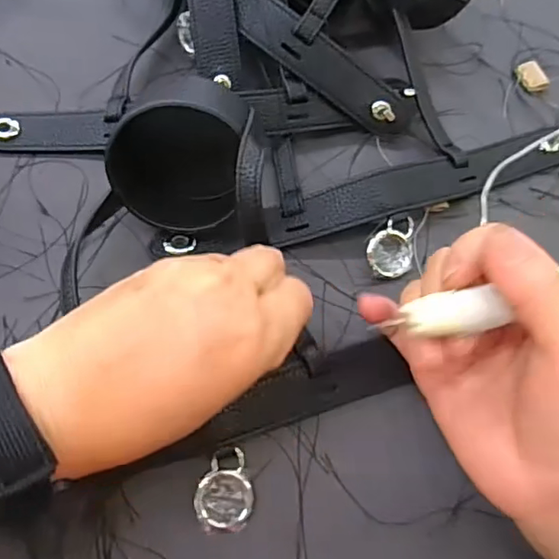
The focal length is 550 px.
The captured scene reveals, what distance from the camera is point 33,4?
0.37m

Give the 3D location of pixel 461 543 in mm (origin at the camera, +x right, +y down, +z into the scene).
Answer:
(82, 123, 271)

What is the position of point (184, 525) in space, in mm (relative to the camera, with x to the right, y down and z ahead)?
(-47, 115, 253)

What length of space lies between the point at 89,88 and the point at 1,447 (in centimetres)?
25.0

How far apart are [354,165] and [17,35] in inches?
9.54

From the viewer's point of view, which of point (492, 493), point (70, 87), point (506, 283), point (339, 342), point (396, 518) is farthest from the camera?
point (70, 87)

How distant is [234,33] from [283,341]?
0.657ft

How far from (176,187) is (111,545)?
186 millimetres

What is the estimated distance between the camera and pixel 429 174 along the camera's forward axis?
1.088ft

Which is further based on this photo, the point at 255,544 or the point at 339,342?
the point at 339,342

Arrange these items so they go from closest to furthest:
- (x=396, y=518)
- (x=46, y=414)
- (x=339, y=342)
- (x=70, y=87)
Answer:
(x=46, y=414)
(x=396, y=518)
(x=339, y=342)
(x=70, y=87)

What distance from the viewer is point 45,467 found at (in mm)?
172

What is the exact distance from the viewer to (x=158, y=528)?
0.25 metres

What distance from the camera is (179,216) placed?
11.98 inches

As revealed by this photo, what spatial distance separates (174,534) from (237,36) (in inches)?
10.67

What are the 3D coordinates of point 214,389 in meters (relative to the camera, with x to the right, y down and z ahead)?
(-0.026, 0.041, 0.202)

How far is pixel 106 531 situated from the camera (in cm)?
24.7

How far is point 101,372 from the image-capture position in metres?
0.19

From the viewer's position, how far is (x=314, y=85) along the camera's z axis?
0.33 meters

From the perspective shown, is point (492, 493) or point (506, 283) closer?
point (506, 283)

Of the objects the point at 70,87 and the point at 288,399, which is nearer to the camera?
the point at 288,399

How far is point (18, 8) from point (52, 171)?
142mm

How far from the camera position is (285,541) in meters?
0.26
